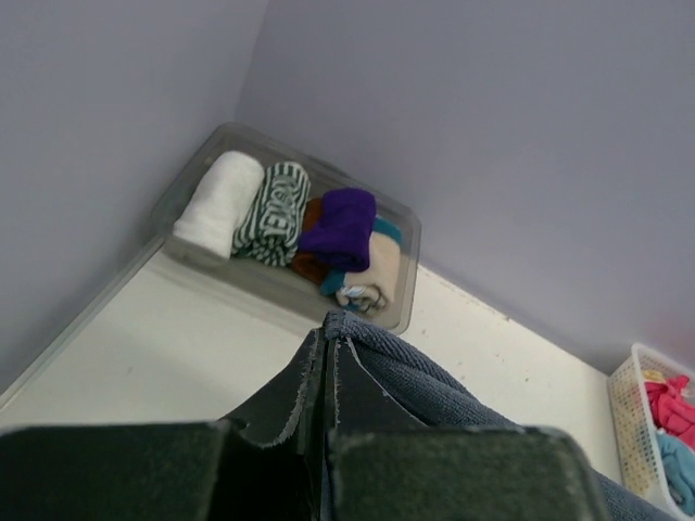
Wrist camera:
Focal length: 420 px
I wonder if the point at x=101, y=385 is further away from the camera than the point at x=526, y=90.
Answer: no
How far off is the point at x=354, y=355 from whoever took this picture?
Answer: 11.5 cm
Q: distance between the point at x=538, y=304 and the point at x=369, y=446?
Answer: 95.3 cm
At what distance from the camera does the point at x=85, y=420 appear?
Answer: 49.7 cm
